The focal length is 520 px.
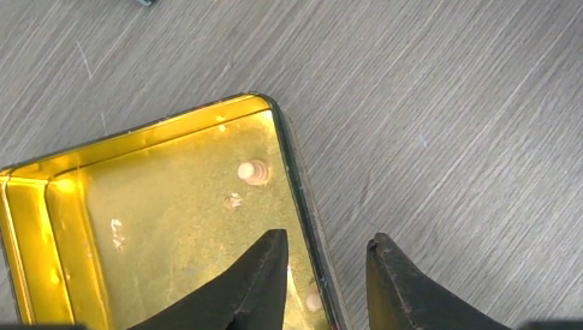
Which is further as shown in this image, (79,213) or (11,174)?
(79,213)

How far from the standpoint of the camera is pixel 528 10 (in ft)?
1.013

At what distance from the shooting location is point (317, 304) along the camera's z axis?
313 millimetres

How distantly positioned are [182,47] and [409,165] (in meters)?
0.165

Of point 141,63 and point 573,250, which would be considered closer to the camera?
point 573,250

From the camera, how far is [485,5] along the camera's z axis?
0.314 m

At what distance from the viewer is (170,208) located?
33.6cm

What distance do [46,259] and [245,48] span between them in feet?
0.595

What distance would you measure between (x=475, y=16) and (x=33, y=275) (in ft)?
1.003

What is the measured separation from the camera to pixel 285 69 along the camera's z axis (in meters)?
0.333

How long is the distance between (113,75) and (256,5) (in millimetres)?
105

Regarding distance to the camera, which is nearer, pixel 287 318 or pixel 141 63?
pixel 287 318

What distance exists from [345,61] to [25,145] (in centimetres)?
22.0

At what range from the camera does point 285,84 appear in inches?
13.08

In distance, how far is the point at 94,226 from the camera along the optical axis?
344mm

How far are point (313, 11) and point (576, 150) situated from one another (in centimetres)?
18.3

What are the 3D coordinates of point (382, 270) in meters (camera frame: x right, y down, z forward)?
(0.019, 0.022, 0.107)

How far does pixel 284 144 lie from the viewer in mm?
278

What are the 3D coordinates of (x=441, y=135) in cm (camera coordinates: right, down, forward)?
(9.2, -1.8, 31.2)

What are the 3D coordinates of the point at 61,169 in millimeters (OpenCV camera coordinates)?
(-143, 3, 338)

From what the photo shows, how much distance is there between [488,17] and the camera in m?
0.313
